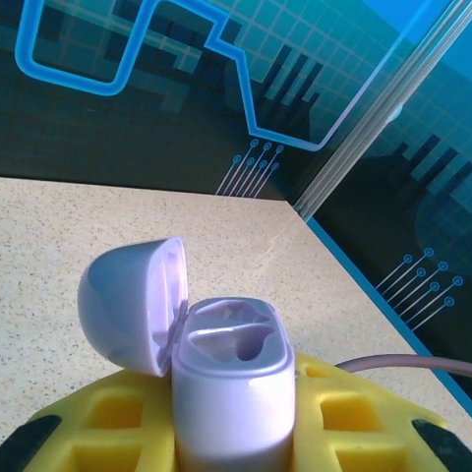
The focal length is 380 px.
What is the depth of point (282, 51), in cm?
59.2
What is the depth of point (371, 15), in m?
0.628
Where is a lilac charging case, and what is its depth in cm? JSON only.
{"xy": [234, 379], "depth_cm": 5.4}
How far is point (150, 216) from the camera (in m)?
0.600
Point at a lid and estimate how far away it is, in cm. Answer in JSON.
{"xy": [133, 300], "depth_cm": 6.0}
